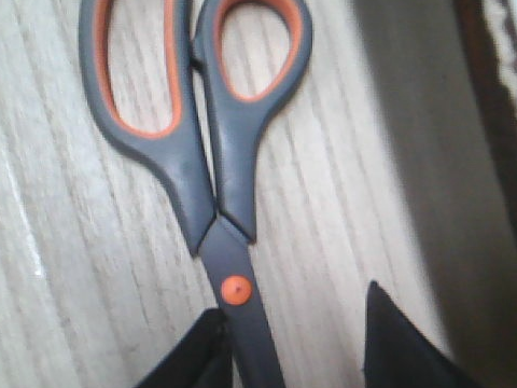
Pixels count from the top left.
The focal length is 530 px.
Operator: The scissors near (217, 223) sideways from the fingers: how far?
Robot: Left by 2.7 centimeters
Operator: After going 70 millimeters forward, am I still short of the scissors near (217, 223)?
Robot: Nope
